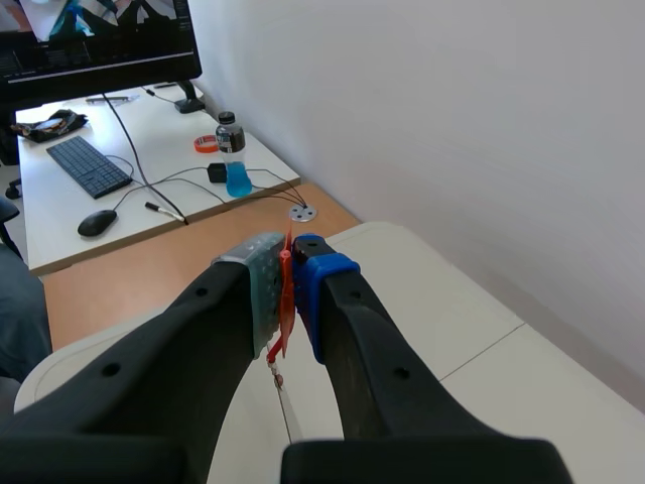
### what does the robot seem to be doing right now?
it seems to be holding a small red or orange item between its fingers above a pale surface.

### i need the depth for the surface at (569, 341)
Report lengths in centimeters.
around 60.3 centimetres

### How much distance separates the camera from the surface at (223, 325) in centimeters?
around 9.0 centimetres

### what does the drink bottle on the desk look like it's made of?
it looks like clear plastic.

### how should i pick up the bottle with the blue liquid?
grip it gently around the middle and keep it upright so it doesn't tip or get squashed.

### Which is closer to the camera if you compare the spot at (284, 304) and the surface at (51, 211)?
the spot at (284, 304)

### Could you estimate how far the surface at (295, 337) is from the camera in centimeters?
around 47.7 centimetres

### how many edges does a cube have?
12 edges

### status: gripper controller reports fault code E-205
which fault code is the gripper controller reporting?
E-205

